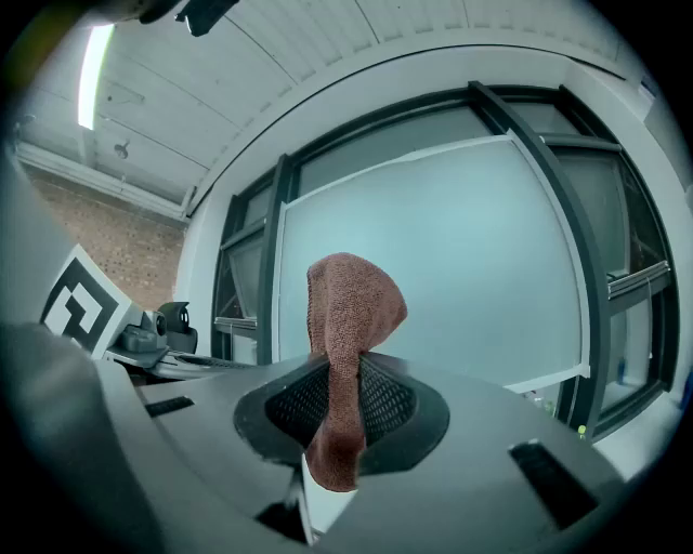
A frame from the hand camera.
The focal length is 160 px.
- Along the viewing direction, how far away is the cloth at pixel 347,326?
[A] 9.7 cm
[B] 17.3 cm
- [A] 9.7 cm
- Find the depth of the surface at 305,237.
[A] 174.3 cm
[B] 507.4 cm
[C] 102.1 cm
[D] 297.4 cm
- [C] 102.1 cm
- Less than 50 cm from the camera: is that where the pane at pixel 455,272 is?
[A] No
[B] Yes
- [A] No
